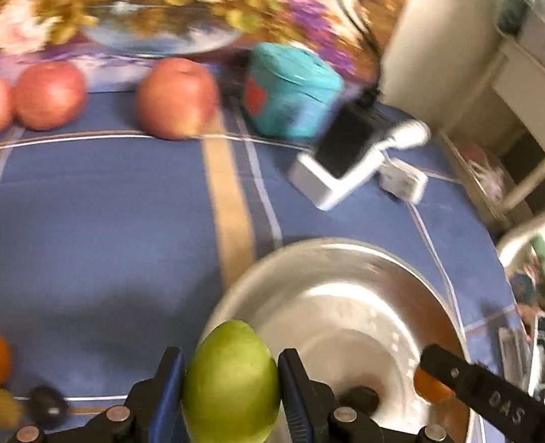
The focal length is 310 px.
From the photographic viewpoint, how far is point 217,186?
251 millimetres

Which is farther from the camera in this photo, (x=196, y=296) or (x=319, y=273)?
(x=319, y=273)

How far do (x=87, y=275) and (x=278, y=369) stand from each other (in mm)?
143

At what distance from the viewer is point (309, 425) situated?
65 millimetres

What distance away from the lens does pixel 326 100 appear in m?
0.300

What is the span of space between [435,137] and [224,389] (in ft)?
2.033

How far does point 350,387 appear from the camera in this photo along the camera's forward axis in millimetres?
194

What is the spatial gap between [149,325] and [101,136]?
7.30 inches

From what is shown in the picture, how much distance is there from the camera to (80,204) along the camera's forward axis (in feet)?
0.656

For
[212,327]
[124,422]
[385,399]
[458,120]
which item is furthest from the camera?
[458,120]

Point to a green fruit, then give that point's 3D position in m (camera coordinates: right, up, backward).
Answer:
(231, 396), at (-0.012, -0.055, -0.085)

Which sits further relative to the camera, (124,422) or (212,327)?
(212,327)

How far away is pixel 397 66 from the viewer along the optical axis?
0.446m

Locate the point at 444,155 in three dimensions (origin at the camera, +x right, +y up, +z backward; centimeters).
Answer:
(32.1, 13.3, -50.1)

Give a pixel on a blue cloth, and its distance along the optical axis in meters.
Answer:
[102, 232], 0.194 meters

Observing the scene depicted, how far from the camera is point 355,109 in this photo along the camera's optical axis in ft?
0.755

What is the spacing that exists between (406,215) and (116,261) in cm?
29.9

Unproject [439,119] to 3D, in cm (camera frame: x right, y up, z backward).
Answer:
(35.0, 22.2, -54.9)

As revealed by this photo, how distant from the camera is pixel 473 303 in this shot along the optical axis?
0.982ft
